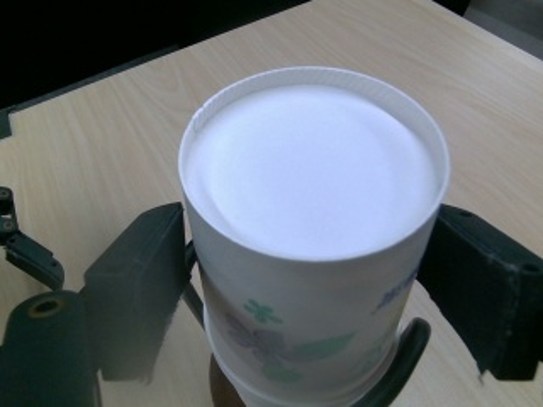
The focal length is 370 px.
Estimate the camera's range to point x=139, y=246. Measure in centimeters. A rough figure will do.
8 cm
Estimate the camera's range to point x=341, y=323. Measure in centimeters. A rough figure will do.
7 cm
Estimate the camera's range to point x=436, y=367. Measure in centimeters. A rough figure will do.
23 cm
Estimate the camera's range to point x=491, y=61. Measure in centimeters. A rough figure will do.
39 cm
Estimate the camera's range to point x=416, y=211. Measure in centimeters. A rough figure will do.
7 cm
